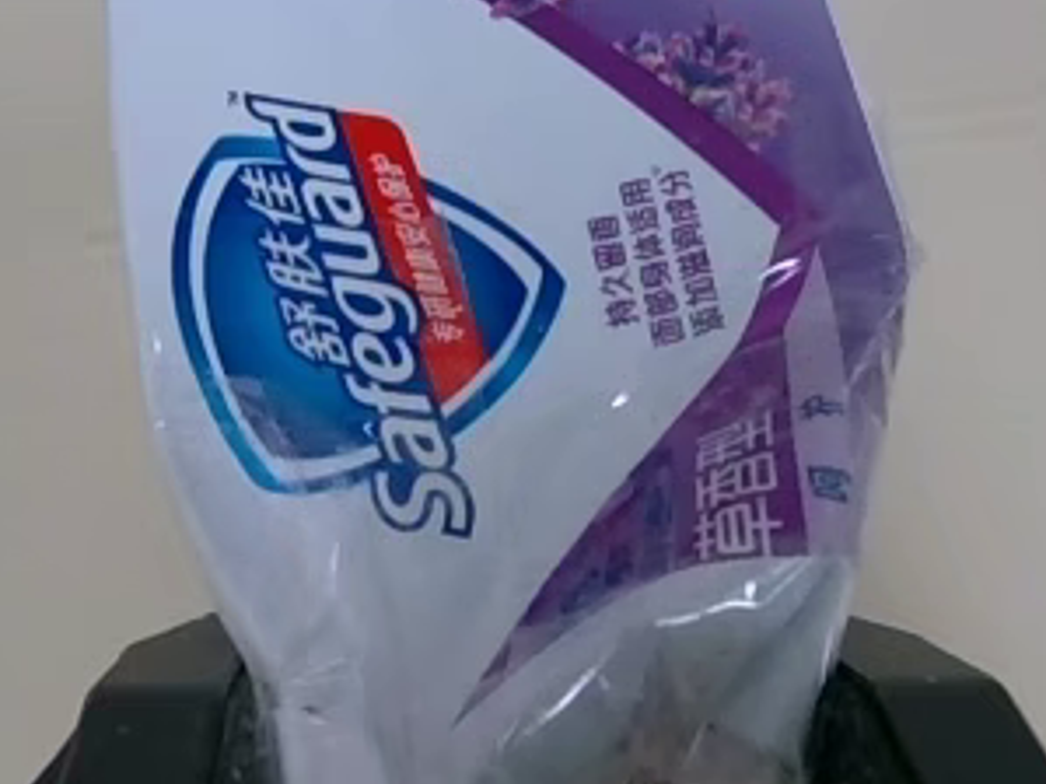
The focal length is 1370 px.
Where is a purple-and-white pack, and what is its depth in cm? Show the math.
Location: (516, 229)
Edge pixels: (147, 389), (899, 241)
Size in the image = sqrt((899 - 147)^2 + (389 - 241)^2) = 766 px
Actual size ≈ 5.3 cm
Depth = focal length * actual size / size in the image = 1370 * 5.3 / 766 = 9.5 cm
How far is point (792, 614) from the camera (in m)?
0.08
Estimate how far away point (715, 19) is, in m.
0.10
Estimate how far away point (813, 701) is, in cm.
8.4
